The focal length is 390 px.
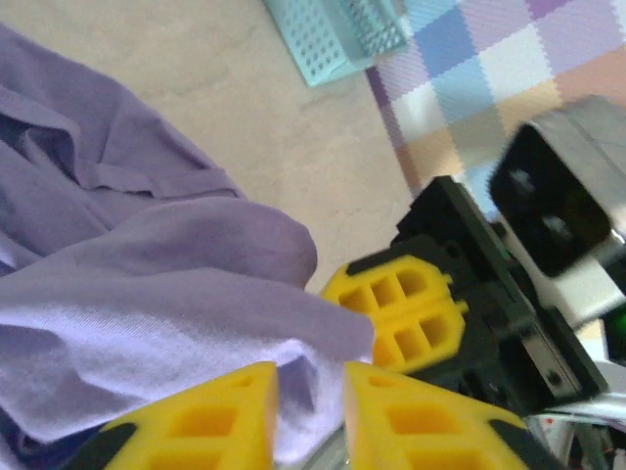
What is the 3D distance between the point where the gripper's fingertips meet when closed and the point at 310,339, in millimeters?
21

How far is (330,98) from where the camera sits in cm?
60.0

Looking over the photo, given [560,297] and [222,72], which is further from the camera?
[222,72]

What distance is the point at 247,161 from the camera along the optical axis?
0.460 metres

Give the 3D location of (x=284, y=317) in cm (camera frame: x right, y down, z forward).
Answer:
(-0.7, 2.5, 11.8)

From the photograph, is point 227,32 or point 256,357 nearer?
point 256,357

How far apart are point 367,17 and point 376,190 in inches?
11.96

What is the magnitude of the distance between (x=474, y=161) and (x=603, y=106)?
63.5 centimetres

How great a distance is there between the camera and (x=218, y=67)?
0.461m

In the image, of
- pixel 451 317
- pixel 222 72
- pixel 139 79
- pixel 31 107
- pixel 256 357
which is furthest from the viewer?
pixel 222 72

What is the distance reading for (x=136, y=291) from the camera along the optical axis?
0.116 m

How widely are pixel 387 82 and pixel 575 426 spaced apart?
3.367 ft

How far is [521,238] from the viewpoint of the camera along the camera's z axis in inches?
5.31

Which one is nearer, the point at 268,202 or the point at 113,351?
the point at 113,351

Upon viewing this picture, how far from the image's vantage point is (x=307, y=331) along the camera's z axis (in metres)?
0.116

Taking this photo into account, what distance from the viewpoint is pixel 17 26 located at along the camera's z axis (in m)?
0.322

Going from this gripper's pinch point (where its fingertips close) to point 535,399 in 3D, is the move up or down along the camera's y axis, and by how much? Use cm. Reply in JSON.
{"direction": "down", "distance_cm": 3.0}

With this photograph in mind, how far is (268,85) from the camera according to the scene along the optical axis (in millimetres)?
513

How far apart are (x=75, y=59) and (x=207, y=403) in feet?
1.279

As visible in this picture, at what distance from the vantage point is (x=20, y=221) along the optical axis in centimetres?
25.4

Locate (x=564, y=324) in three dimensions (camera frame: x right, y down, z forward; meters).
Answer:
(0.097, 0.033, 0.144)

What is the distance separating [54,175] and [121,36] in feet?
0.623

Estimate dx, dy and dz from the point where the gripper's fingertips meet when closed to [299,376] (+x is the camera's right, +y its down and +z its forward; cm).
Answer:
(-0.3, 0.7, 2.3)

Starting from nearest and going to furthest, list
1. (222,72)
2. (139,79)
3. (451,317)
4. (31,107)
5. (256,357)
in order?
(256,357)
(451,317)
(31,107)
(139,79)
(222,72)

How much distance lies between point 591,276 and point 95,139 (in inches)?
14.33

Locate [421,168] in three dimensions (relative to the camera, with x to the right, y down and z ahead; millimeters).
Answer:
(225, -134, 760)

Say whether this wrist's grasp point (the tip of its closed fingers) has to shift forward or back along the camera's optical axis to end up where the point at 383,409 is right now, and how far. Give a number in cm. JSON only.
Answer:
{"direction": "back", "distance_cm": 2.5}
